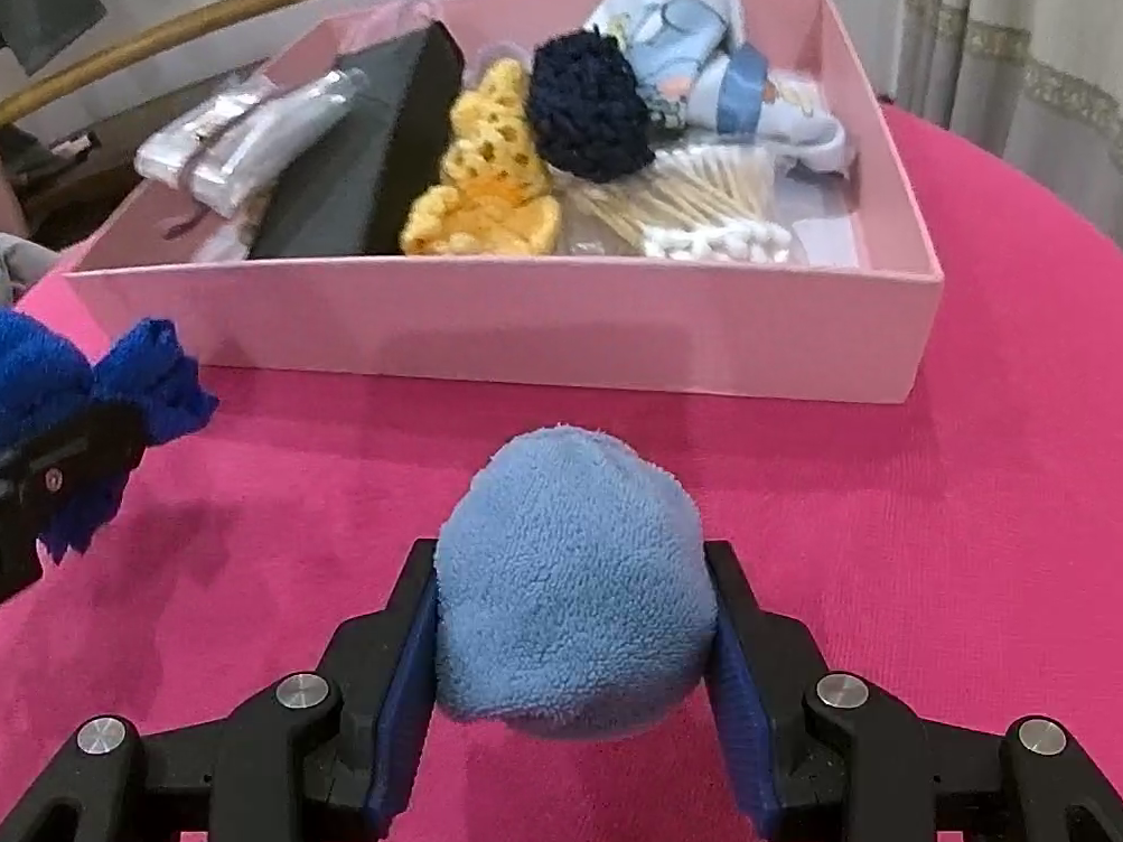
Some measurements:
What's the actual width across the light blue fleece cloth? [cm]
4.0
What's the distance from my viewpoint to the navy pompom at pixel <585, 106>? [cm]
21.4
Length of the straight line joining the pink box at pixel <840, 335> and the light blue fleece cloth at pixel <578, 613>? [cm]
11.3
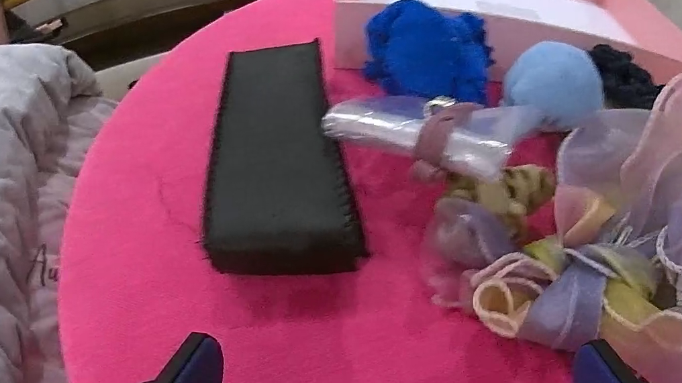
What's the actual width across the black case? [cm]
5.8
What's the distance from my viewpoint to the black case? [cm]
15.7
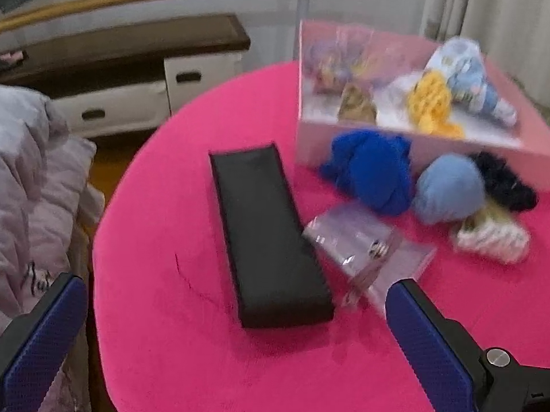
What's the distance from my viewpoint to the black case? [cm]
22.5
